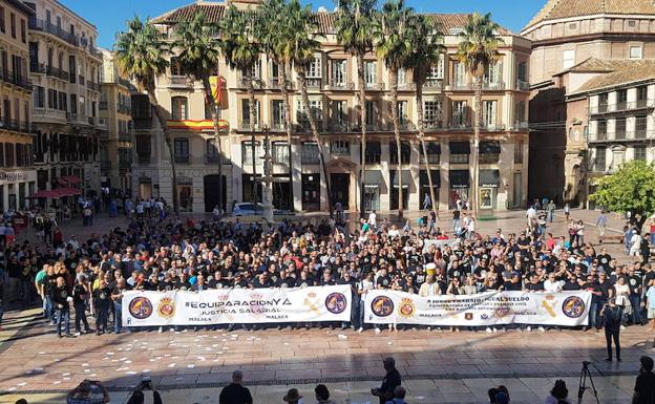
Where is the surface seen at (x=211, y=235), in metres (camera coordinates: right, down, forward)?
(-5.03, 1.46, 27.11)

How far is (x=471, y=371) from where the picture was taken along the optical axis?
46.3 ft

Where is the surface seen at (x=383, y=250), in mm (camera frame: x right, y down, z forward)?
(1964, 1689, 21875)

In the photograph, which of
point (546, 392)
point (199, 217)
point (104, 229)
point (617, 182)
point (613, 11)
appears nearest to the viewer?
point (546, 392)

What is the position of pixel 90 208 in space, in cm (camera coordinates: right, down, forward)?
(-1502, 40, 3969)

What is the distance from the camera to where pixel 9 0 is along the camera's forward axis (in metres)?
41.6

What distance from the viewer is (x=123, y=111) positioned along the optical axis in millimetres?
74750

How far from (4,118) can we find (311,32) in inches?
830

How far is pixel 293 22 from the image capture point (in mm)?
40531

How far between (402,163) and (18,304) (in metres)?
36.1

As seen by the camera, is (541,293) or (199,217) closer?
(541,293)

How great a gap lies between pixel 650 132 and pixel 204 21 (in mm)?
33771

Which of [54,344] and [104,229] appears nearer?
[54,344]

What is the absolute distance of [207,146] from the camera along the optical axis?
5112 cm

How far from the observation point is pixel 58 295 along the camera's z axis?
16.6 metres

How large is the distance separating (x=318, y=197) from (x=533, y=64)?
30.9 meters

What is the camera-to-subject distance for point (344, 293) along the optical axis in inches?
672

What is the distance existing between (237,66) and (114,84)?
33.9 meters

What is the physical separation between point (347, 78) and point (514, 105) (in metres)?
14.2

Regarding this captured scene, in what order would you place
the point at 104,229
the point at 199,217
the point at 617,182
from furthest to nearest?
the point at 199,217 → the point at 104,229 → the point at 617,182

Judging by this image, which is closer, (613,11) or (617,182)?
(617,182)

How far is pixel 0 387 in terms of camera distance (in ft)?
43.7

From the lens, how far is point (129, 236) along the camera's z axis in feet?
88.1
